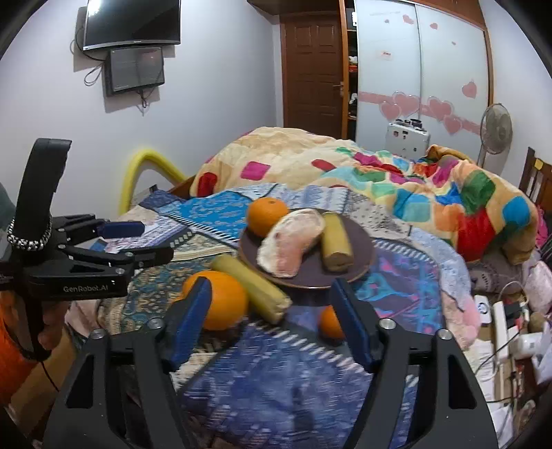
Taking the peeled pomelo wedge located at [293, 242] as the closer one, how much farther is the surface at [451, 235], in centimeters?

14.2 centimeters

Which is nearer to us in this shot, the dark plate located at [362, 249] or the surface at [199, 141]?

The dark plate located at [362, 249]

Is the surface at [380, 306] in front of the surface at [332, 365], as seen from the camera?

No

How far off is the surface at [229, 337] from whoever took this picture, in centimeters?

19.7 centimeters

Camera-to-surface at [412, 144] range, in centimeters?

129.4 centimeters

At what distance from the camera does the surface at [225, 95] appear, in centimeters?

168.2 centimeters

